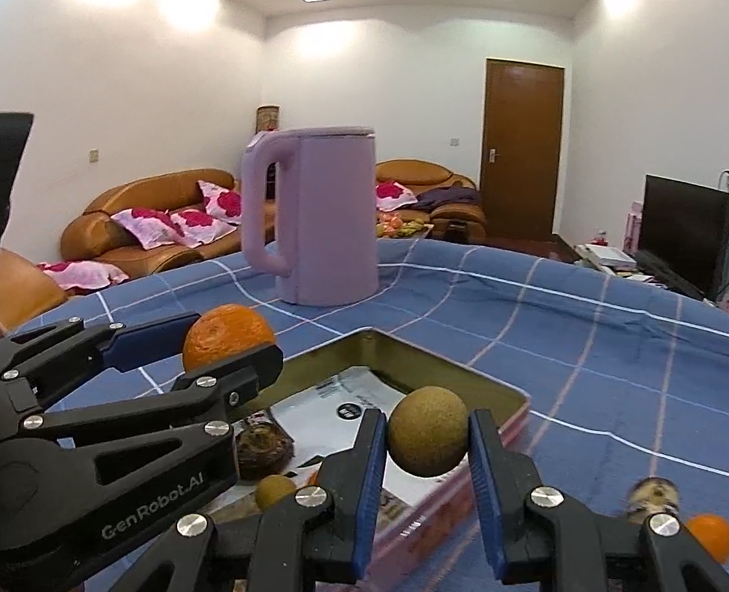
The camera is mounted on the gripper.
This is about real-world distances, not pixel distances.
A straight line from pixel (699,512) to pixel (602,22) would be one hundred fifty-one inches long.
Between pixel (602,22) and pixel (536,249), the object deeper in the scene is pixel (536,249).
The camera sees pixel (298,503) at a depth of three inches.
